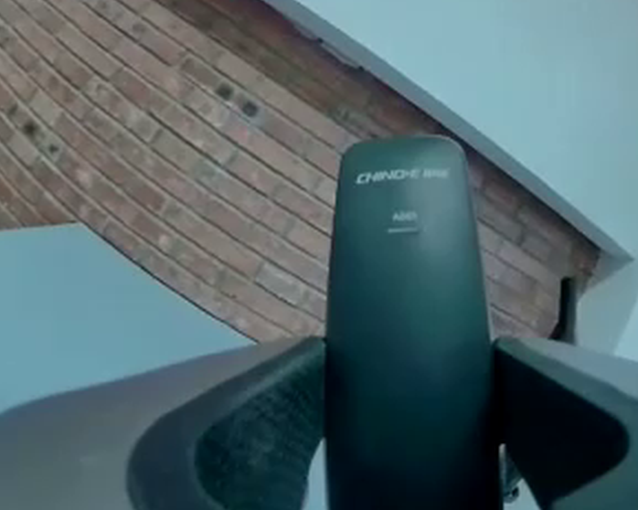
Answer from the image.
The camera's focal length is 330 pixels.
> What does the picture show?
A dark, rounded device with CHINO-E lettering stands upright between two gripper fingers, with a brick-patterned surface and pale blue areas behind it.
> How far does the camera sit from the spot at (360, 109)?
29.0 in
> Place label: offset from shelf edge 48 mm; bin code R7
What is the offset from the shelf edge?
48 mm
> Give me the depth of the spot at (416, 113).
29.2 in
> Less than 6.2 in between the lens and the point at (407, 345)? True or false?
True
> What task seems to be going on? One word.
Grasping
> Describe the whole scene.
Two dark-edged gripper fingers come in from the bottom, on either side of a long dark green-black object with light lettering near its top. Behind it is a reddish-brown brick pattern that looks curved, bordered by plain pale blue areas. A small dark object is partly visible at the right.
